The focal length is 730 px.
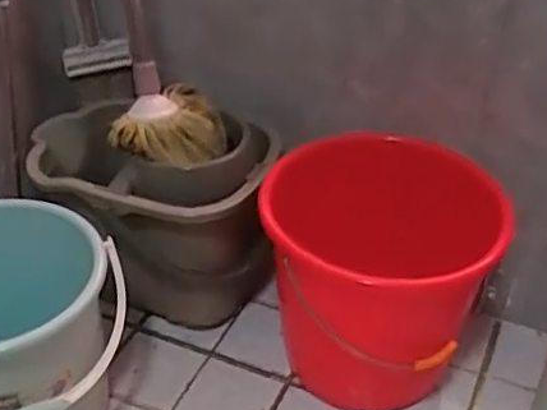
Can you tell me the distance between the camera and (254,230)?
3.615 ft

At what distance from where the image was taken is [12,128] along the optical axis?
123.0 centimetres

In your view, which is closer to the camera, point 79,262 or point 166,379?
point 79,262

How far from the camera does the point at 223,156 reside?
1092 millimetres

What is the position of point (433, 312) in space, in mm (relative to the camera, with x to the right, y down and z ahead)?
(217, 146, 970)

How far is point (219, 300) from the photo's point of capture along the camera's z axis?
3.992ft

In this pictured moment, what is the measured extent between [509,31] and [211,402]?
0.72 m

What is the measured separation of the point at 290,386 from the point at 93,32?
707mm

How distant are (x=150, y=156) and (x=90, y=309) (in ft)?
0.86

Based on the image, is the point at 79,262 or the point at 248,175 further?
the point at 248,175

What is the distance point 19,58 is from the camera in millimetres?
1185

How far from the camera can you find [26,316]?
0.98 m

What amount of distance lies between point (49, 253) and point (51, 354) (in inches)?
5.61

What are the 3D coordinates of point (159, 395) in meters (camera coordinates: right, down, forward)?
(-0.186, 0.310, 1.161)

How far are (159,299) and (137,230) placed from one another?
6.72 inches

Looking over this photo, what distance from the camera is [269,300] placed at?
1.32 metres

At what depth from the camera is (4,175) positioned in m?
1.25

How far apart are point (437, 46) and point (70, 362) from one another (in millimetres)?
705

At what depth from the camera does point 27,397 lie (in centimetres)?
95.7

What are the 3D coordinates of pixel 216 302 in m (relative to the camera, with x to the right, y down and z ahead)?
(-0.097, 0.166, 1.223)
